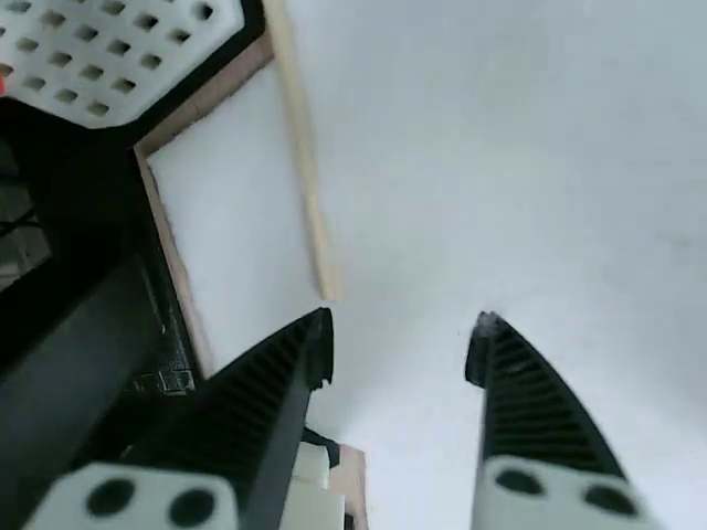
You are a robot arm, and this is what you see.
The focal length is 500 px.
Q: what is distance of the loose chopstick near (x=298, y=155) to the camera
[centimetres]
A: 17.1 cm
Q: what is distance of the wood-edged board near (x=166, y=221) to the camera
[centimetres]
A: 17.9 cm
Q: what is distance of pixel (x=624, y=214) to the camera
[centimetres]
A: 18.0 cm
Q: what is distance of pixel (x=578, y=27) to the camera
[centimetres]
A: 15.7 cm
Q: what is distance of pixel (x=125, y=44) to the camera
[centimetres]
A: 14.9 cm
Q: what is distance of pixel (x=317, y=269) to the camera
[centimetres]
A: 18.5 cm
